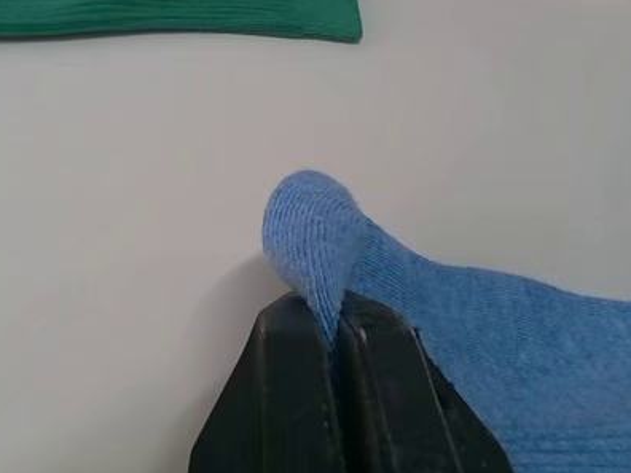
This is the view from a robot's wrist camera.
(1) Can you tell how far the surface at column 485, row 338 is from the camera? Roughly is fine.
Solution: ~12 centimetres
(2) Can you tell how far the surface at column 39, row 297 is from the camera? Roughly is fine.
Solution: ~12 centimetres
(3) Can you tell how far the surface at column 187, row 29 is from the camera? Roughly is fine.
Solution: ~21 centimetres
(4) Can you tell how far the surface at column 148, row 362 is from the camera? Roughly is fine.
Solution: ~12 centimetres
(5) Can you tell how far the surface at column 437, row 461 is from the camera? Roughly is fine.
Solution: ~6 centimetres
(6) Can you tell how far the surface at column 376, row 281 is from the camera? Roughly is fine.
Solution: ~12 centimetres
